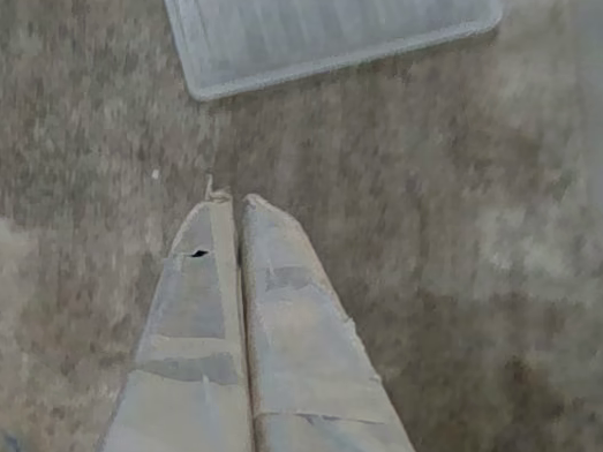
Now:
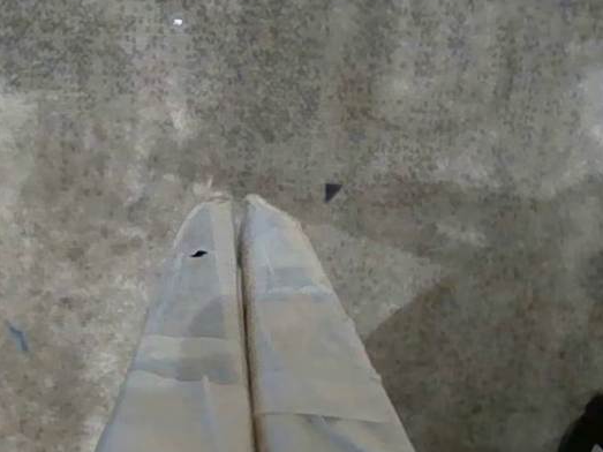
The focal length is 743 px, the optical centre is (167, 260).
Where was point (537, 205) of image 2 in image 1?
[455, 321]
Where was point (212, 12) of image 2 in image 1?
[182, 167]
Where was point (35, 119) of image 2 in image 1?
[36, 252]
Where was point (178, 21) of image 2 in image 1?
[155, 174]
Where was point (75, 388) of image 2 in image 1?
out of view
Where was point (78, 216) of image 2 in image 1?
[70, 334]
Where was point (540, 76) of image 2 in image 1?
[444, 216]
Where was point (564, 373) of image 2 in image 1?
out of view
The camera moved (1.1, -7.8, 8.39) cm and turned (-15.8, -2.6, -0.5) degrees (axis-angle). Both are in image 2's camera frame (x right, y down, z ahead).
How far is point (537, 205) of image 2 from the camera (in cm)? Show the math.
In image 1: (455, 321)
Lens distortion: small
Without the rotation = (455, 321) rotated by (15.8, 2.6, 0.5) degrees = (500, 116)
Disparity in y = 116 - 205 = -89 px
Pixels from centre = 116 - 260 = -144 px
Depth = (focal length × move down - pixels from centre × move ahead) / disparity = (743 × (-7.8) - (-144) × 8.39) / (-89) = (-5795.4 - (-1208.16)) / (-89) = -4587.24 / (-89) = 51.5 cm
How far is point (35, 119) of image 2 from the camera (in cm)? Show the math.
In image 1: (36, 252)
Lens distortion: small
Without the rotation = (36, 252) rotated by (15.8, 2.6, 0.5) degrees = (67, 41)
Disparity in y = 41 - 119 = -78 px
Pixels from centre = 41 - 260 = -219 px
Depth = (focal length × move down - pixels from centre × move ahead) / disparity = (743 × (-7.8) - (-219) × 8.39) / (-78) = (-5795.4 - (-1837.41)) / (-78) = -3957.99 / (-78) = 50.7 cm
